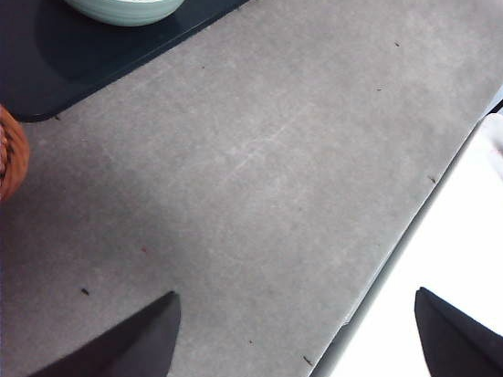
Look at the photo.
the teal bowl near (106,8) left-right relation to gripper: left
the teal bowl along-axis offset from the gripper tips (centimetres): 21
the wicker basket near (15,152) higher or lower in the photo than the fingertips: higher
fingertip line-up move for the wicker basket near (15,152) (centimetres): left 15, up 2
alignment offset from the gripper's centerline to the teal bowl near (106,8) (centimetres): left 13, up 9
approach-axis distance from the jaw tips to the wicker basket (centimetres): 10
